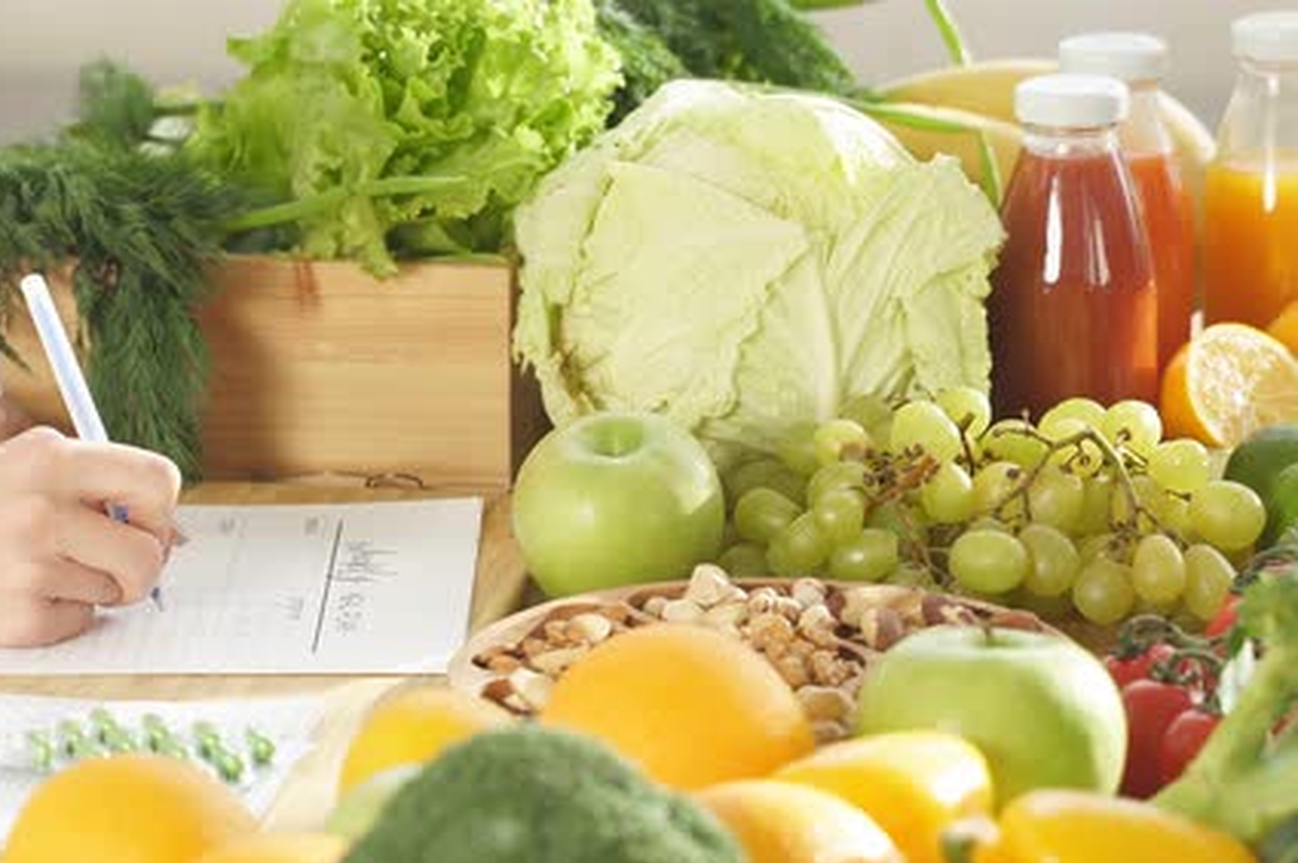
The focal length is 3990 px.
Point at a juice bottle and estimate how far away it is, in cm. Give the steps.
Location: (1072, 258)
Opposite edges: (1072, 74), (1072, 396)
Apparent size = 396 - 74 = 322 px
Actual size: about 12.4 cm
Distance from the camera = focal length * actual size / apparent size = 3990 * 12.4 / 322 = 153.7 cm
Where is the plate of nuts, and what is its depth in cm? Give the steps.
Location: (742, 607)
Opposite edges: (460, 650), (1036, 619)
Apparent size = sqrt((1036 - 460)^2 + (650 - 619)^2) = 577 px
Actual size: about 19.2 cm
Distance from the camera = focal length * actual size / apparent size = 3990 * 19.2 / 577 = 132.8 cm
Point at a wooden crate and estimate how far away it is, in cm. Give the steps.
Location: (344, 374)
Opposite edges: (7, 362), (534, 387)
Apparent size = sqrt((534 - 7)^2 + (387 - 362)^2) = 528 px
Actual size: about 21.3 cm
Distance from the camera = focal length * actual size / apparent size = 3990 * 21.3 / 528 = 161.0 cm
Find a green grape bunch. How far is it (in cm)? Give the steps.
Location: (1002, 506)
Opposite edges: (733, 488), (1259, 524)
Apparent size = sqrt((1259 - 733)^2 + (524 - 488)^2) = 527 px
Actual size: about 18.9 cm
Distance from the camera = focal length * actual size / apparent size = 3990 * 18.9 / 527 = 143.1 cm
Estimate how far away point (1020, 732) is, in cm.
111.1
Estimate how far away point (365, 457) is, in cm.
162.8
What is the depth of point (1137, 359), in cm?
154.8
